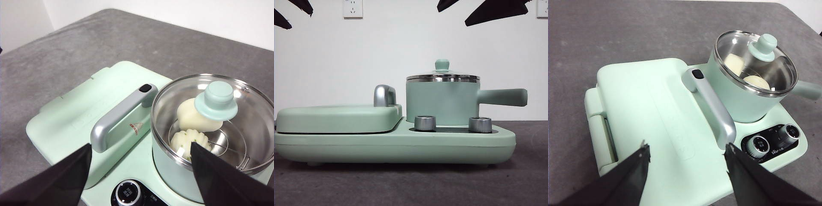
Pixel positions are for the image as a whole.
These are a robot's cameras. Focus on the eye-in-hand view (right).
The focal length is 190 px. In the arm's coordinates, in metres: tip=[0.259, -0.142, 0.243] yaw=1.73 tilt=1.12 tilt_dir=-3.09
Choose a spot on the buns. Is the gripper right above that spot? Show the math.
Buns: pixel (735, 63)
Going straight down, the gripper lands at: (663, 201)
Error right in the picture ~ 0.107 m
Error up in the picture ~ 0.228 m
Picture right, in the arm's axes = (cos(yaw), sin(yaw)) = (cos(1.73), sin(1.73)) = (-0.159, 0.987)
Picture up, in the arm's axes = (-sin(yaw), cos(yaw)) = (-0.987, -0.159)
Move = error right * picture right + error up * picture up = 0.107 * (-0.159, 0.987) + 0.228 * (-0.987, -0.159) = (-0.242, 0.069) m
Target = tip + move = (0.259, -0.142) + (-0.242, 0.069) = (0.017, -0.073) m
Distance to move = sqrt((-0.242)**2 + 0.069**2) = 0.252 m
Lined up (within 0.02 m)? 0.252 >= 0.02, so no
